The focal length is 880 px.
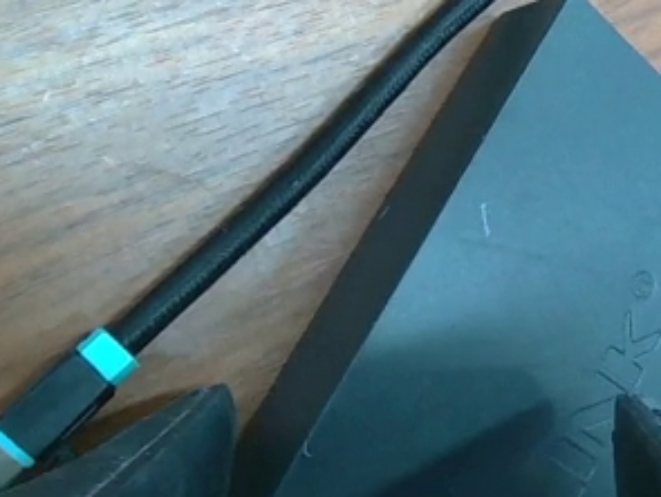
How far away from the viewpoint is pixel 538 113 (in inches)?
5.91

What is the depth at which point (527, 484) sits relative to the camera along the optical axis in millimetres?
151

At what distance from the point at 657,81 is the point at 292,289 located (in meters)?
0.079

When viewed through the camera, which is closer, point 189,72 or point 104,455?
point 104,455

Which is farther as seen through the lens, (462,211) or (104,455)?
(462,211)

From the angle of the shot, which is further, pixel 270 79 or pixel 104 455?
pixel 270 79

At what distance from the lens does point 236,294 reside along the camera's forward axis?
15.9 centimetres

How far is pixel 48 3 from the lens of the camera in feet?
0.483

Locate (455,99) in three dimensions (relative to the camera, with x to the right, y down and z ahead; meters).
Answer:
(0.024, -0.029, 0.168)

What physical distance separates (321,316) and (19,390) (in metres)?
0.051

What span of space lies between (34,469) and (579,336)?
93 millimetres

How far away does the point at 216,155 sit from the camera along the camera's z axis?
157 mm

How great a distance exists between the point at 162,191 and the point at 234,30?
0.101ft

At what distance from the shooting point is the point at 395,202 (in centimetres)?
16.3

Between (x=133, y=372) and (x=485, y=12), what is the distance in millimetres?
96

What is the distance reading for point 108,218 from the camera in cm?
15.1

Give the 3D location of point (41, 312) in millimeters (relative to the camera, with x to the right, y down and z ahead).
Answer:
(-46, 10, 149)

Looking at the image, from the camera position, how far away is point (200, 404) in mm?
136

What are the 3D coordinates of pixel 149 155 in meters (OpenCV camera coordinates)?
(-0.030, -0.016, 0.153)

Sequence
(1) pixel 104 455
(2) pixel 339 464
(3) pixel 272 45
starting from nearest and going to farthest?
(1) pixel 104 455 → (2) pixel 339 464 → (3) pixel 272 45

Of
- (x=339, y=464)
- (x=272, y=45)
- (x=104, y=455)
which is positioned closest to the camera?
(x=104, y=455)

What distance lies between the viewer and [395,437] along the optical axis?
0.468 feet

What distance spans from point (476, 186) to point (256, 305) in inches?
1.78
